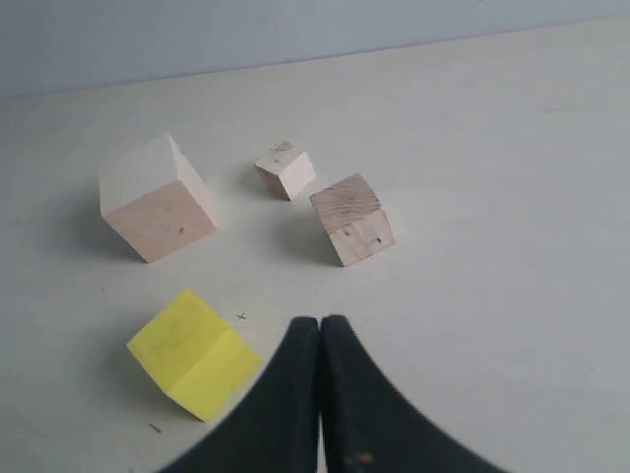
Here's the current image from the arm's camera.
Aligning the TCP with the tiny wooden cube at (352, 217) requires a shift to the right.
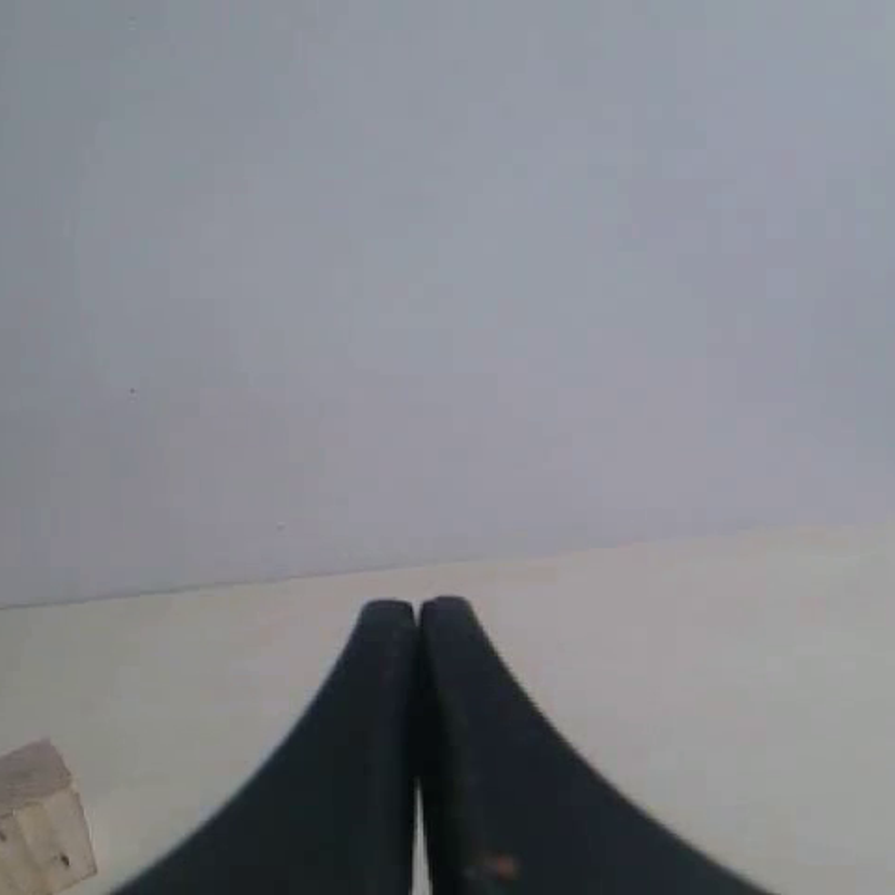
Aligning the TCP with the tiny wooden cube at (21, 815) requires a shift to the left.
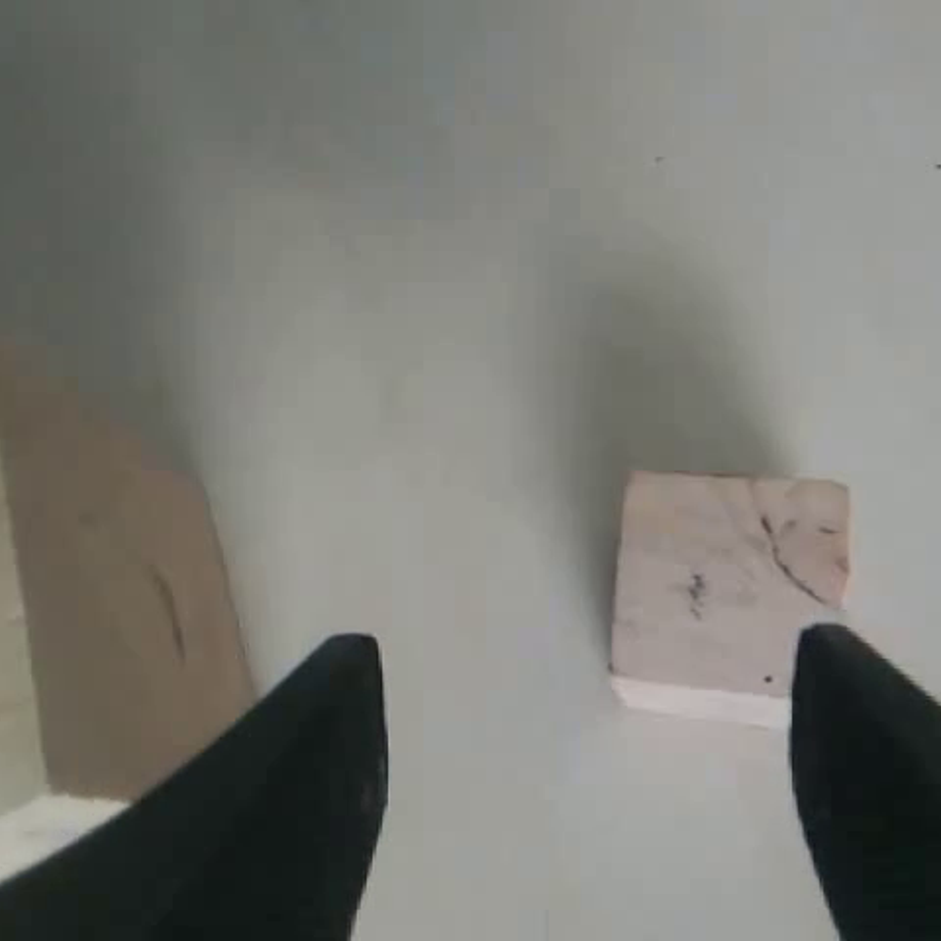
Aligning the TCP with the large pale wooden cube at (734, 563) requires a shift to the right.
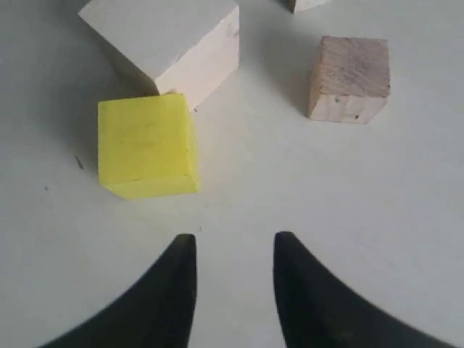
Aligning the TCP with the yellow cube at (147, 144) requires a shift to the left.
